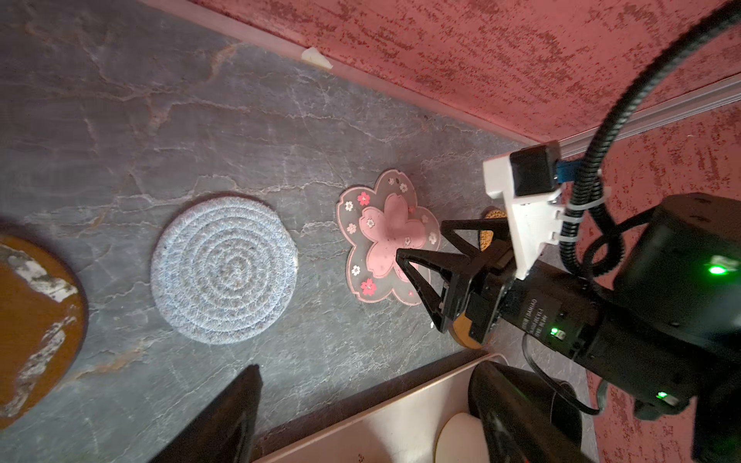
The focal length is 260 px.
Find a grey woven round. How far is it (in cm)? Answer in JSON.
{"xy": [225, 259], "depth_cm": 20.7}
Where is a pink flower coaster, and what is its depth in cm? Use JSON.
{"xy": [382, 219], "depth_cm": 30.4}
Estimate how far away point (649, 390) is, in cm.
16.1
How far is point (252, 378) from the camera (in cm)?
8.7
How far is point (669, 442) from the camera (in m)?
0.504
